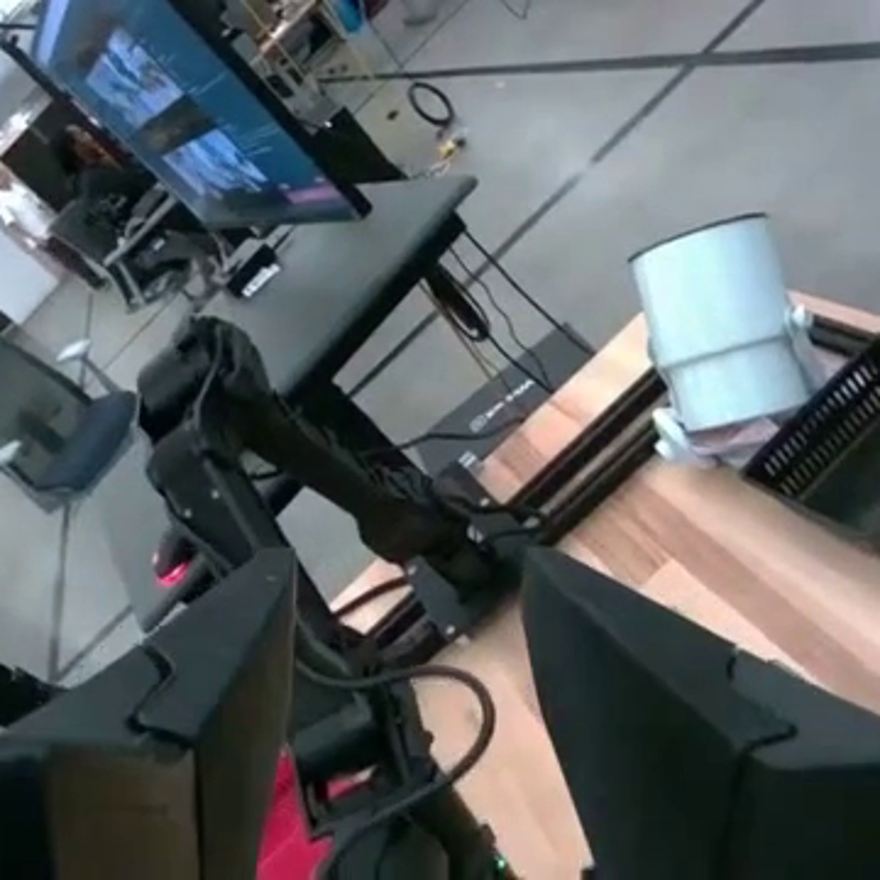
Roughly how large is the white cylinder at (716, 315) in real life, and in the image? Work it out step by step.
Real size: about 15.1 cm
Edges: (695, 230), (744, 422)
Apparent size = sqrt((744 - 695)^2 + (422 - 230)^2) = 198 px
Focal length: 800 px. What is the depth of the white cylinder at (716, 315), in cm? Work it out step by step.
Depth = focal length * real size / apparent size = 800 * 15.1 / 198 = 61.0 cm
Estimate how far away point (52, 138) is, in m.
4.389
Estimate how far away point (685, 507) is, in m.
0.694
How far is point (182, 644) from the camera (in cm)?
7.5
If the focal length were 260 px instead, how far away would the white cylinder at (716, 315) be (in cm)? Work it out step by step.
Depth = focal length * real size / apparent size = 260 * 15.1 / 198 = 19.8 cm
